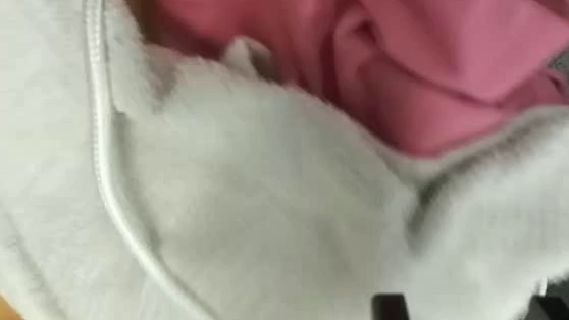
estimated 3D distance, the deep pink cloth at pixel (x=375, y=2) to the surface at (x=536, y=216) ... 95 millimetres.
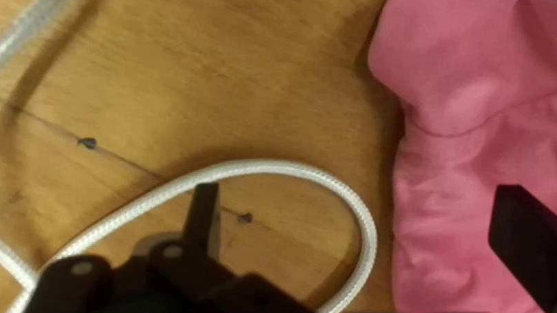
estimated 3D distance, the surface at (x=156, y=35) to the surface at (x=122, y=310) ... 102 millimetres.
